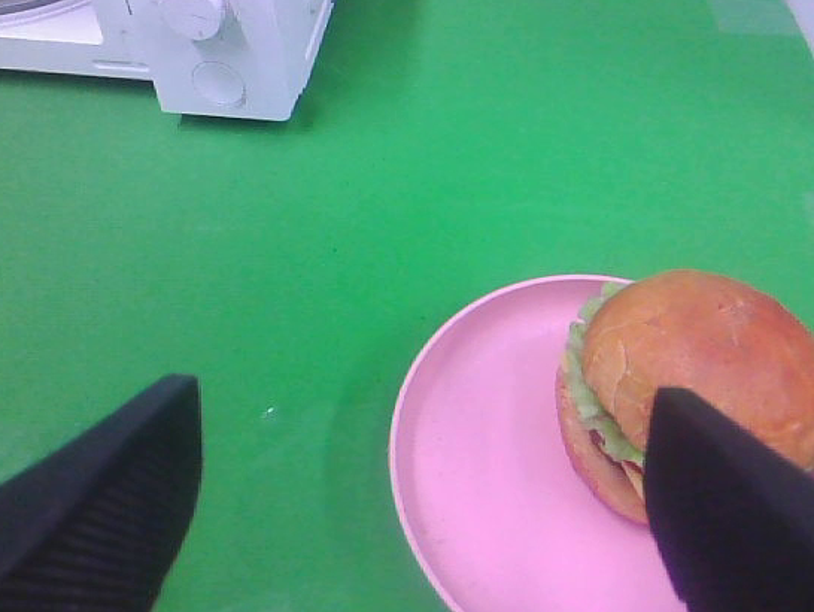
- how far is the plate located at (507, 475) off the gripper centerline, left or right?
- 1.6 inches right
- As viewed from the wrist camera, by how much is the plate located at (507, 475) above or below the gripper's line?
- 6.7 inches down
